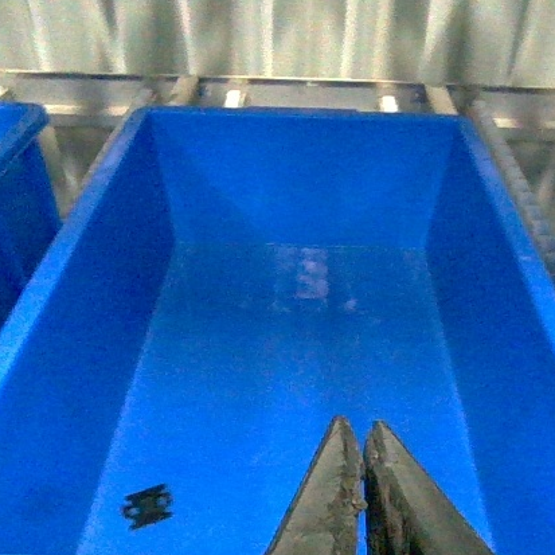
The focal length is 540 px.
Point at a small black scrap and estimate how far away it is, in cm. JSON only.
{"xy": [148, 504], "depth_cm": 40.7}
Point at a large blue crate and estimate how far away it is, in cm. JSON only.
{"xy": [221, 512], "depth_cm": 40.6}
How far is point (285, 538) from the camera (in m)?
0.07
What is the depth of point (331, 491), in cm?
7.7
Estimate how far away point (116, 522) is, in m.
0.40
